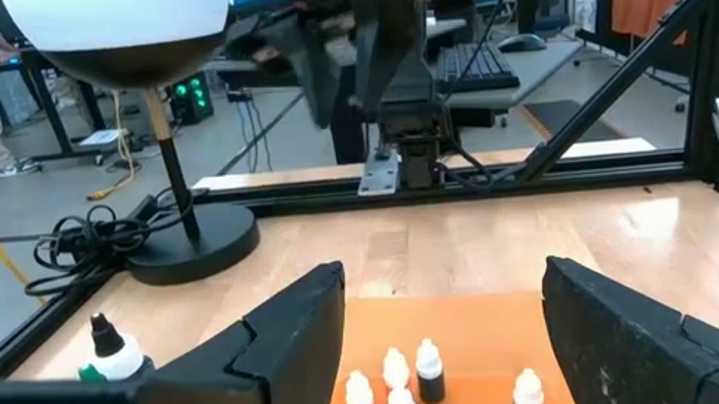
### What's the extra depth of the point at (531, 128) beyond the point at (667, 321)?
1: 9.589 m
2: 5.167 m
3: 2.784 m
3

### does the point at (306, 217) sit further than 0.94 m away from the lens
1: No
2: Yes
1

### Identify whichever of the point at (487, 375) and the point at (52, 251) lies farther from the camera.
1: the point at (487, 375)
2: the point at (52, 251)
2

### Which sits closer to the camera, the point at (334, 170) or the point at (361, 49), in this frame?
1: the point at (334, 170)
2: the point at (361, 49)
2

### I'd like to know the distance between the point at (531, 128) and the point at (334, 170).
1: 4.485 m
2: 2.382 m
2

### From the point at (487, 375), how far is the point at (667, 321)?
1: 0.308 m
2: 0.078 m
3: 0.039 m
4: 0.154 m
1

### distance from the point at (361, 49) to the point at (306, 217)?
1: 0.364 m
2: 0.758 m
1

